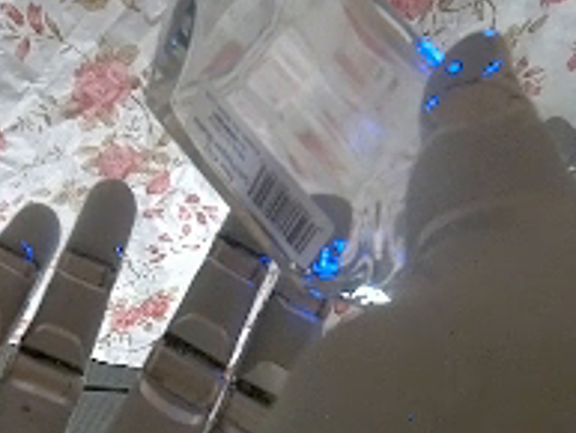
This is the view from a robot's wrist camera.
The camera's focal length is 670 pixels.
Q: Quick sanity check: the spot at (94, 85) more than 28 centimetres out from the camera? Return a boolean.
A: True
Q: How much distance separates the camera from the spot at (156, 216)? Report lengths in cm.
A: The z-distance from the camera to the spot at (156, 216) is 77.5 centimetres.
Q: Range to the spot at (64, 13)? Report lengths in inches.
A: The camera is separated from the spot at (64, 13) by 22.1 inches.
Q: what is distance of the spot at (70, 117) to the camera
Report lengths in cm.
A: The camera sees the spot at (70, 117) at a depth of 61.9 centimetres.
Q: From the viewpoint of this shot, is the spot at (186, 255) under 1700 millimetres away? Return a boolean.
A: True
